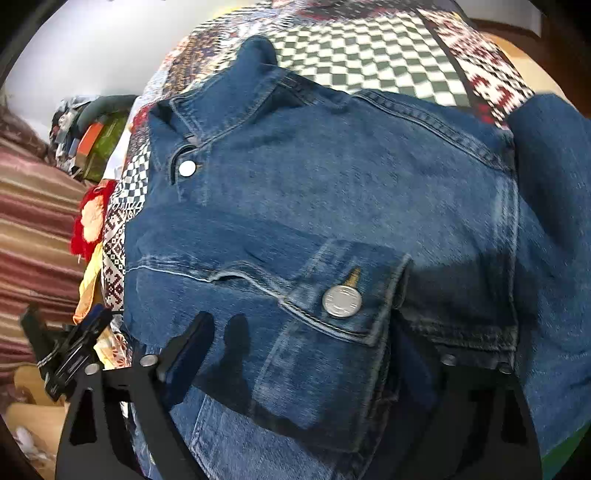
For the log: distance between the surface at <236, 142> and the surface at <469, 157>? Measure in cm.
17.9 cm
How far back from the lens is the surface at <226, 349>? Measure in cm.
11.2 cm
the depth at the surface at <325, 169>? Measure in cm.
14.3 cm
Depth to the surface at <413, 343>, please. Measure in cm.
7.5 cm
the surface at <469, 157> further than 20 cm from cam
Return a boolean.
False
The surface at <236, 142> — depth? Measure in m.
0.176 m
